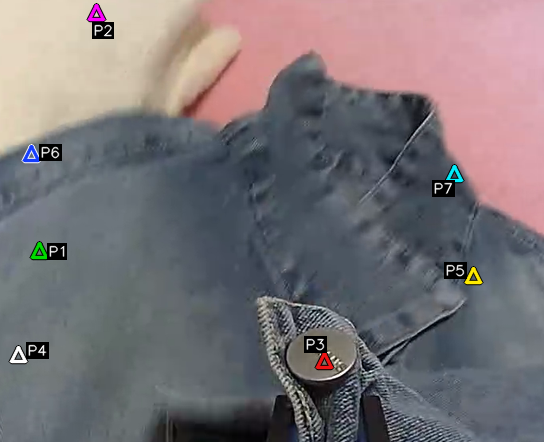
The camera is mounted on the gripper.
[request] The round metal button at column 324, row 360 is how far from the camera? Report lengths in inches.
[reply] It's about 4.4in away.
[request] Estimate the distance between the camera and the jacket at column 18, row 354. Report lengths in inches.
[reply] 6.6in or so.
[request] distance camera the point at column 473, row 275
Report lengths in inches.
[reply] I'd say 9.8in.
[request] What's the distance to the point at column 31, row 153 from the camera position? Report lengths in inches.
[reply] I'd say 7.5in.
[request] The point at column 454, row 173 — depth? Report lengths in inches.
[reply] Depth: 10.5in.
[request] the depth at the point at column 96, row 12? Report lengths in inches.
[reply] Its depth is about 10.0in.
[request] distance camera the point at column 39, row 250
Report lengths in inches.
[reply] Depth: 7.1in.
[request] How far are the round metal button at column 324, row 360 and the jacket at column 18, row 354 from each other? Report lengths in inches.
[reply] The distance is about 5.0in.
